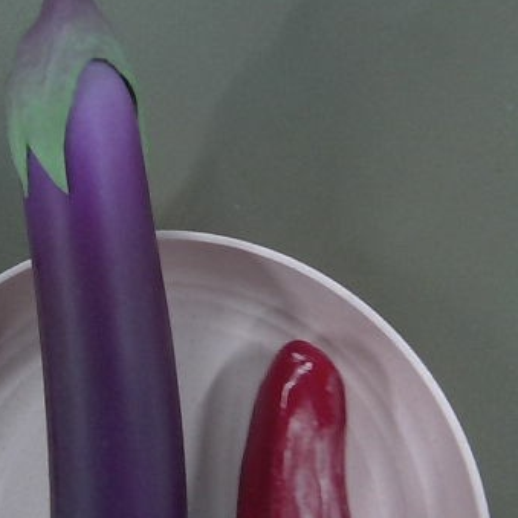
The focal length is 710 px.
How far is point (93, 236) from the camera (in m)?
0.190
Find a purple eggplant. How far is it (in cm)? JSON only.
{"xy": [106, 332], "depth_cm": 19.2}
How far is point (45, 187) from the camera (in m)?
0.191
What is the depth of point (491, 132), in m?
0.250
